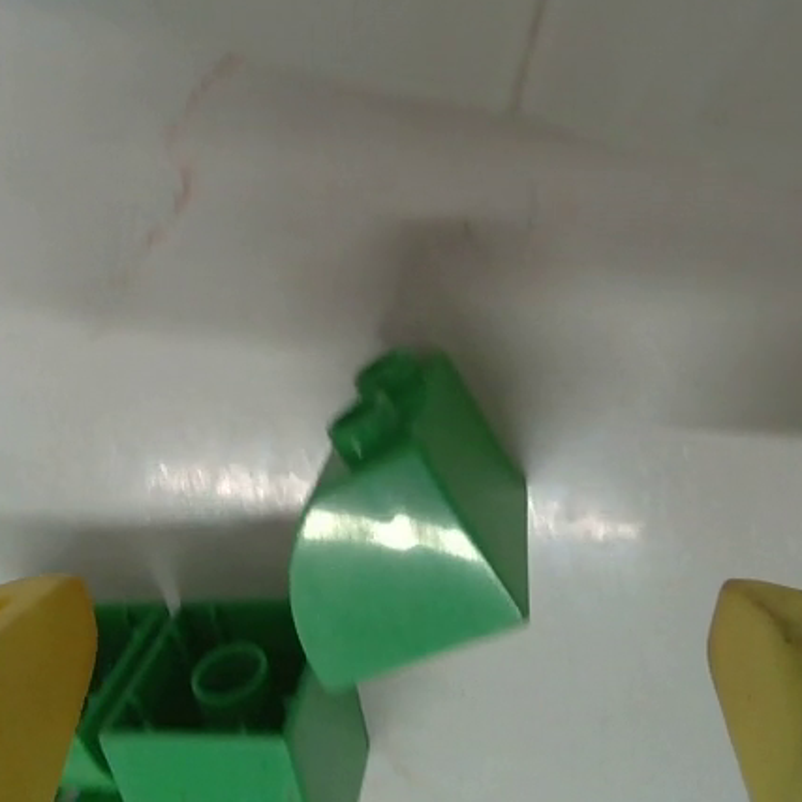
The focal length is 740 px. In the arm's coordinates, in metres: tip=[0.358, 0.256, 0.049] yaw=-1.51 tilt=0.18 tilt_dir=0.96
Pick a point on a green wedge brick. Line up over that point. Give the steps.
Green wedge brick: pixel (410, 536)
Spot straight below the gripper: (404, 612)
Gap right in the picture ≈ 0.001 m
Gap up in the picture ≈ 0.012 m
Picture right, in the arm's axes = (cos(yaw), sin(yaw)) = (cos(-1.51), sin(-1.51)) = (0.061, -0.998)
Picture up, in the arm's axes = (-sin(yaw), cos(yaw)) = (0.998, 0.061)
Move = gap right × picture right + gap up × picture up = 0.001 × (0.061, -0.998) + 0.012 × (0.998, 0.061) = (0.012, 0.000) m
New position = tip + move = (0.358, 0.256) + (0.012, 0.000) = (0.370, 0.256) m
Length of the move = √(0.012² + 0.000²) = 0.012 m
Lined up before the move (within 0.02 m)? 0.012 < 0.02, so yes
